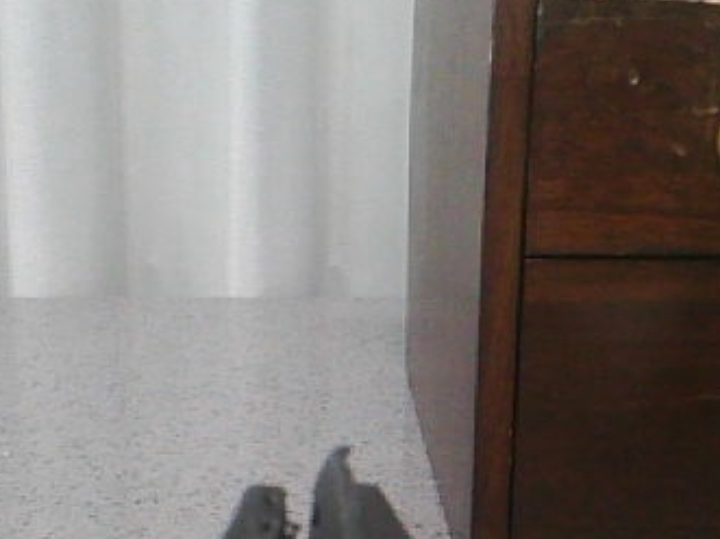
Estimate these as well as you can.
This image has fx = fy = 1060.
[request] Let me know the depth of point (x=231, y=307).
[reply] It's 0.743 meters away.
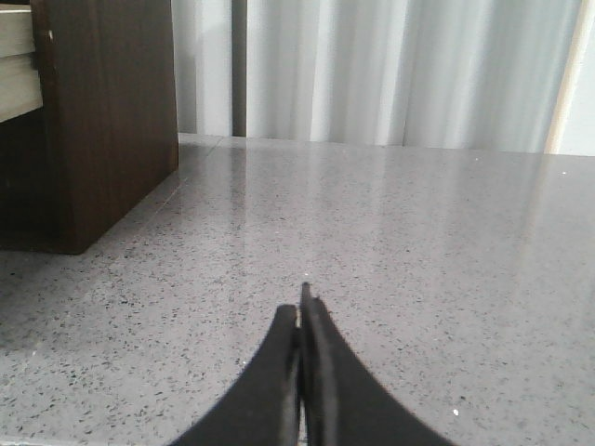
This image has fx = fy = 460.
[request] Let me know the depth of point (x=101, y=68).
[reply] It's 0.368 meters away.
